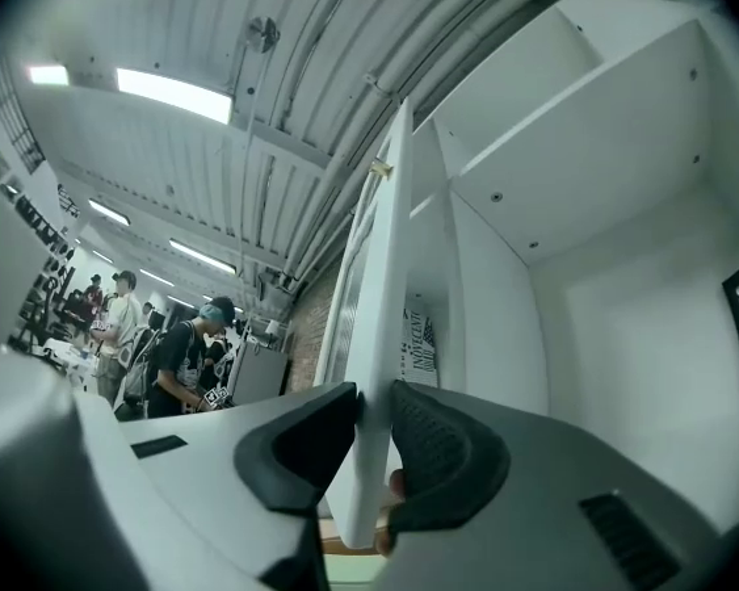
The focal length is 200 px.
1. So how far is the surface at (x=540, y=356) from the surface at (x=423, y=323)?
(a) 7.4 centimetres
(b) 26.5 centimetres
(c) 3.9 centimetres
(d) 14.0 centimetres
b
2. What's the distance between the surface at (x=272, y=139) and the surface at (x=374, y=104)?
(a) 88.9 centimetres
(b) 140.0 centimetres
a
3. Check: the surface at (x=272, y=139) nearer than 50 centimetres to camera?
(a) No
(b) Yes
a
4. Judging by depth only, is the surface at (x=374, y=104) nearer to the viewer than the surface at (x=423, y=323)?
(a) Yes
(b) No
b
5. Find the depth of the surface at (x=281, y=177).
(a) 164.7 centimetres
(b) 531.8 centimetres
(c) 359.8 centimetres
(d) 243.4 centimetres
a
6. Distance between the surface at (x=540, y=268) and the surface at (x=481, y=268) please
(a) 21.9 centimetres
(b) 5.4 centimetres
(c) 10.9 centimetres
a
